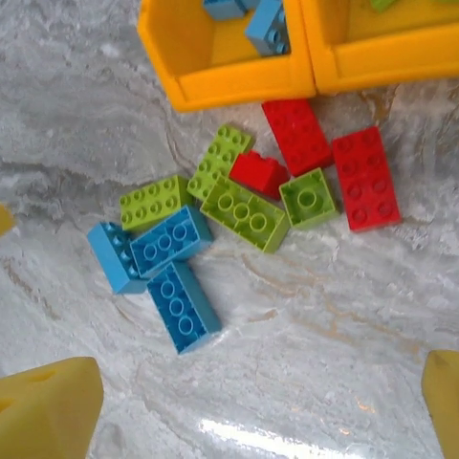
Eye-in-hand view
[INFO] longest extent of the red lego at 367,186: 64 millimeters
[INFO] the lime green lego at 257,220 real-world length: 67 millimeters
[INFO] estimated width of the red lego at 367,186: 31 millimeters
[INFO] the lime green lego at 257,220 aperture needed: 31 millimeters
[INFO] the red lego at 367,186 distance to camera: 238 millimeters
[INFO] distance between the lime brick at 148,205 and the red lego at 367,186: 179 millimeters
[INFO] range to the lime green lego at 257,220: 270 millimeters
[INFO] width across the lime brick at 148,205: 31 millimeters
